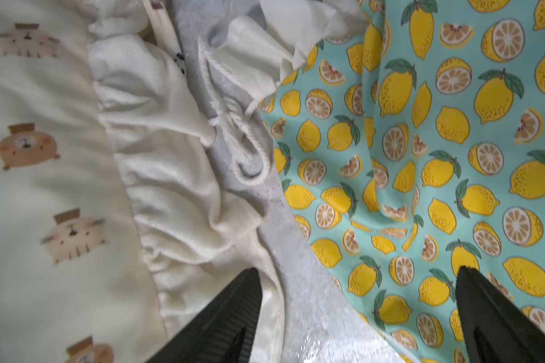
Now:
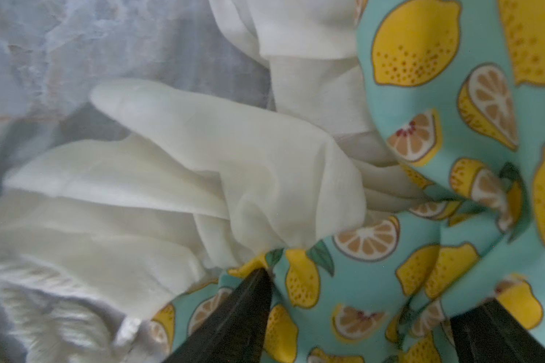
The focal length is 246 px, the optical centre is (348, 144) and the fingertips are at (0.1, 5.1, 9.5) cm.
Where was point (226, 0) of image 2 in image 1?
out of view
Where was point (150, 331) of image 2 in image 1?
[256, 113]
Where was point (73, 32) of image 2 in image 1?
out of view
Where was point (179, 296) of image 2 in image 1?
[267, 96]
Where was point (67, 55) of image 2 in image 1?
out of view
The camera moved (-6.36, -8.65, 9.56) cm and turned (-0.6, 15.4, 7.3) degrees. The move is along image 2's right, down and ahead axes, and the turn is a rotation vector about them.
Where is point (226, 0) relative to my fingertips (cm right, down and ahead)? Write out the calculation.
In image 1: out of view, so can't triangulate
Estimated depth ≈ 9.4 cm
Right of the camera ≈ -4.7 cm
Down from the camera ≈ -5.2 cm
From the fingertips = (right, down, depth) - fingertips = (-4.7, -5.2, 9.4) - (0.1, 5.1, 9.5) = (-4.8, -10.3, -0.1) cm
Between the fingers? no
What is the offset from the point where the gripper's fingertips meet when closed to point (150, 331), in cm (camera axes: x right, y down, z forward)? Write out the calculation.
In image 1: (256, 113)
Lens distortion: small
With the camera's turn undone = (256, 113) rotated by (0.6, -15.4, -7.3) degrees = (166, 124)
Shift in y = 124 - 331 = -207 px
Pixels from centre = 124 - 144 = -20 px
Depth = (focal length · move down - pixels from centre · move ahead) / shift = (246 · (-8.65) - (-20) · 9.56) / (-207) = (-2127.9 - (-191.2)) / (-207) = -1936.7 / (-207) = 9.4 cm
Right of the camera ≈ -7.6 cm
Down from the camera ≈ 6.7 cm
From the fingertips = (right, down, depth) - fingertips = (-7.6, 6.7, 9.4) - (0.1, 5.1, 9.5) = (-7.7, 1.6, -0.1) cm
Between the fingers? no
